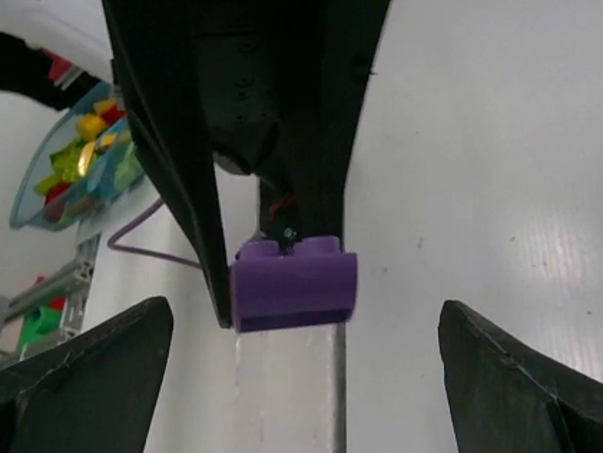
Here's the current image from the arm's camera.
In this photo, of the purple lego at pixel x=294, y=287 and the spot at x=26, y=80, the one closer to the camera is the purple lego at pixel x=294, y=287.
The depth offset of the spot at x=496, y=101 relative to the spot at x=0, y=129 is -128.8 cm.
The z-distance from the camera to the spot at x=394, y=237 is 50.7 cm.
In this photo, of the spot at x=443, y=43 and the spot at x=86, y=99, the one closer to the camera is the spot at x=443, y=43.
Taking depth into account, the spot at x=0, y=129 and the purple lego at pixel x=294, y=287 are 190.4 cm apart.
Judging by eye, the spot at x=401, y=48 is 60.5 cm from the camera.
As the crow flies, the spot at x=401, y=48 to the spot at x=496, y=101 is 15.8 cm.
